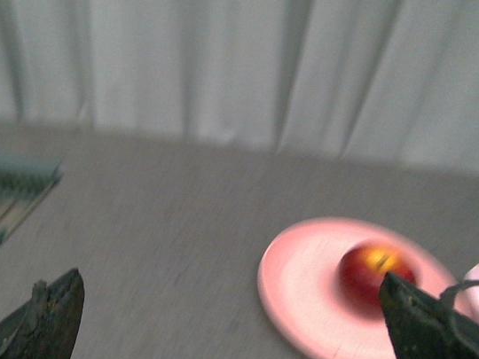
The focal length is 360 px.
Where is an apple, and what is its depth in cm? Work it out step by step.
Position in the image: (365, 266)
Endpoints: (345, 294), (402, 253)
Size in the image = sqrt((402 - 345)^2 + (294 - 253)^2) = 70 px
Actual size: about 7.6 cm
Depth = focal length * actual size / size in the image = 360 * 7.6 / 70 = 39.1 cm
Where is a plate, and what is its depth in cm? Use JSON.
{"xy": [307, 308], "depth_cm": 41.2}
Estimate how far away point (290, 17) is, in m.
0.587
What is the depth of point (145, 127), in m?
0.769
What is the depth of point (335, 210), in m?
0.567
